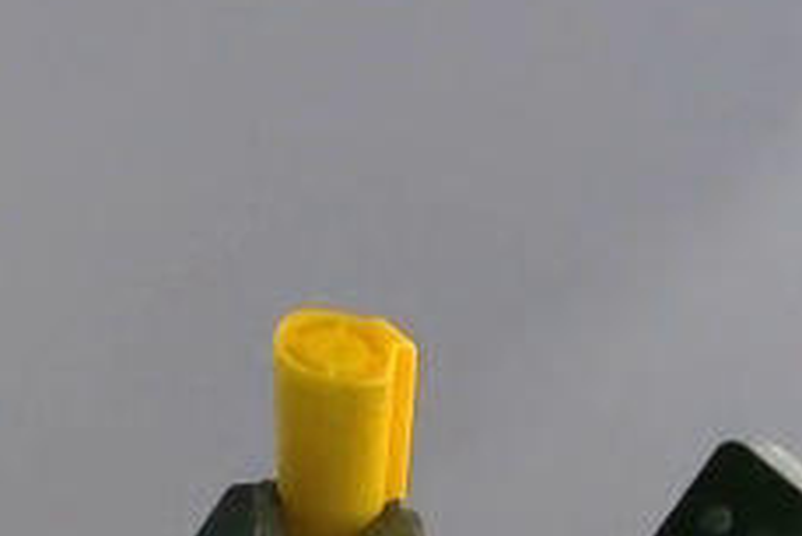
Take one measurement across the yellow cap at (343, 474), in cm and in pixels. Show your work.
True size ≈ 1.3 cm
Edges: (278, 474), (408, 474)
Size in the image = 408 − 278 = 130 px
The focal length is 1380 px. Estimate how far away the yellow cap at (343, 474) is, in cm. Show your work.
Distance from the camera = focal length × true size / size in the image = 1380 × 1.3 / 130 = 13.8 cm
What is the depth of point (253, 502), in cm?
13.8
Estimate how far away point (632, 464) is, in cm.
76.5
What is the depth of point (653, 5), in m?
0.79
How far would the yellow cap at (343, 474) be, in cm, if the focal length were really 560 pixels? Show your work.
Distance from the camera = focal length × true size / size in the image = 560 × 1.3 / 130 = 5.6 cm
